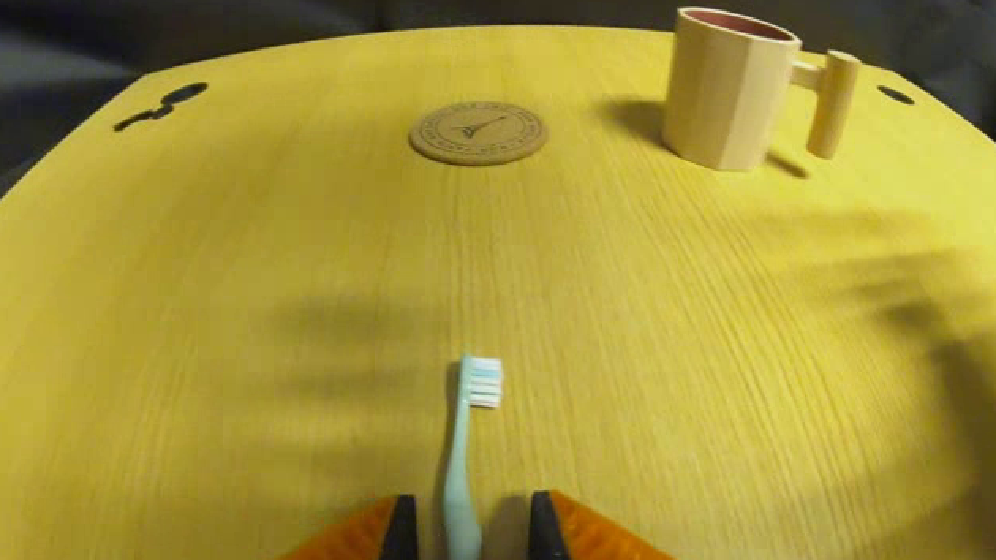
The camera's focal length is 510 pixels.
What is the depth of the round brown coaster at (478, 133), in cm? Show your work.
Real size ~ 9.2 cm
Edge pixels: (408, 134), (547, 134)
Apparent size = 547 - 408 = 139 px
Distance = focal length * real size / apparent size = 510 * 9.2 / 139 = 33.8 cm
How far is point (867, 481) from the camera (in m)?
0.14
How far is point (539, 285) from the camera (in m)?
0.22
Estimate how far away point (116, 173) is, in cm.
31.9
